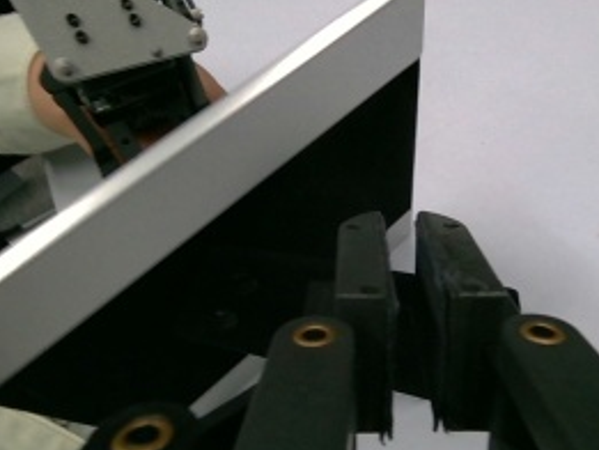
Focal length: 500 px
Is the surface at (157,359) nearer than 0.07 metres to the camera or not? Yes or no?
no
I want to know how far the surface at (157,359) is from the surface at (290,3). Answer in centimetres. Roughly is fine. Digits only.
39
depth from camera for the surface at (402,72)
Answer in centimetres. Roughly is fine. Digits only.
16
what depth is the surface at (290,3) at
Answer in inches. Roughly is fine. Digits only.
19
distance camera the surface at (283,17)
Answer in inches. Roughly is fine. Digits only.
18
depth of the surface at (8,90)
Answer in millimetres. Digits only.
319
